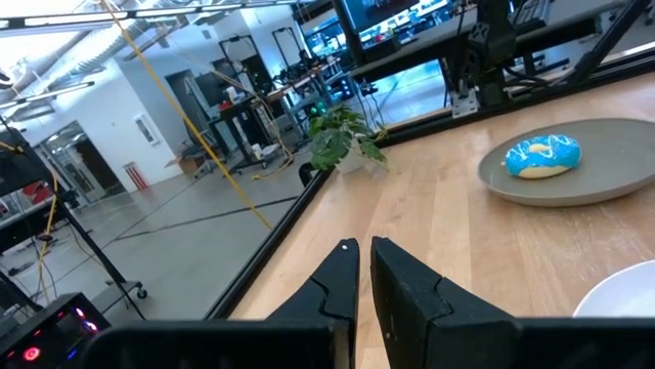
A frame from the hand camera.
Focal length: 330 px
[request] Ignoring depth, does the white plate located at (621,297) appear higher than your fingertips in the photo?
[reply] no
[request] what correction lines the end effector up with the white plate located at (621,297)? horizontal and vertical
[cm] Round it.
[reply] right by 19 centimeters and down by 10 centimeters
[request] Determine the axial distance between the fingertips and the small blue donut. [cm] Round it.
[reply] 29 centimeters
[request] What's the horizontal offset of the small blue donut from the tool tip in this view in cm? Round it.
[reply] right by 25 centimeters
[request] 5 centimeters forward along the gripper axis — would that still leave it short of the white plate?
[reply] yes
